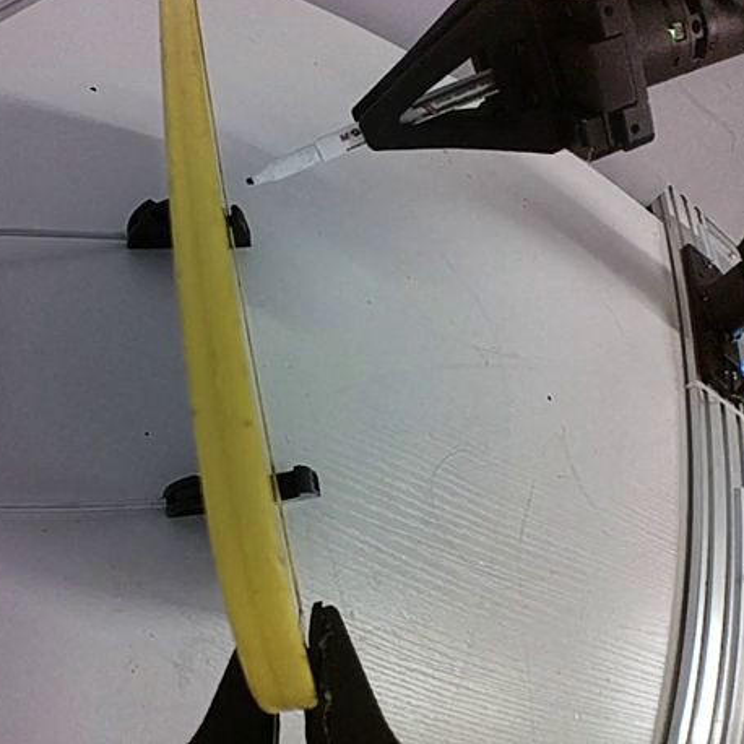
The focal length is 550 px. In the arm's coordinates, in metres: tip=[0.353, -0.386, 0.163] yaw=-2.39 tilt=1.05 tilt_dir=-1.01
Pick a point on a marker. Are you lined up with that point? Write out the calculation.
Marker: pixel (478, 86)
Where the gripper would land if it went straight down: (192, 643)
Offset right in the image ≈ 0.067 m
Offset up in the image ≈ 0.183 m
Image right, in the arm's axes = (cos(yaw), sin(yaw)) = (cos(-2.39), sin(-2.39)) = (-0.731, -0.683)
Image up, in the arm's axes = (-sin(yaw), cos(yaw)) = (0.683, -0.731)
Move = offset right × image right + offset up × image up = 0.067 × (-0.731, -0.683) + 0.183 × (0.683, -0.731) = (0.076, -0.180) m
New position = tip + move = (0.353, -0.386) + (0.076, -0.180) = (0.429, -0.566) m
Length of the move = √(0.076² + (-0.180)²) = 0.195 m
Lined up (within 0.02 m)? 0.195 ≥ 0.02, so no
